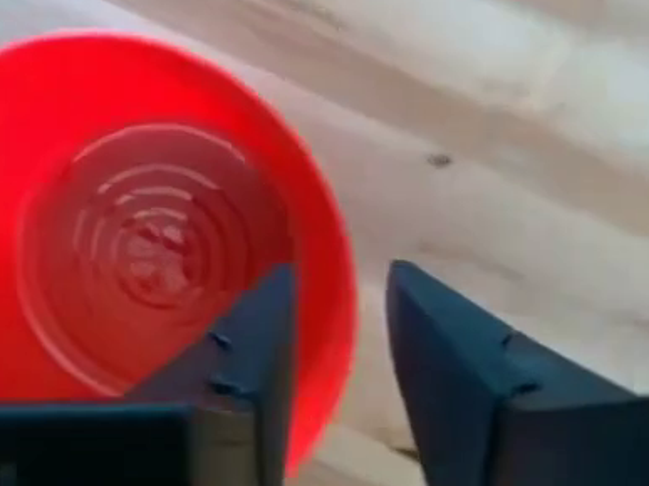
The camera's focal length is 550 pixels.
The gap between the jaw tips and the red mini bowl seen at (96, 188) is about 3 inches.
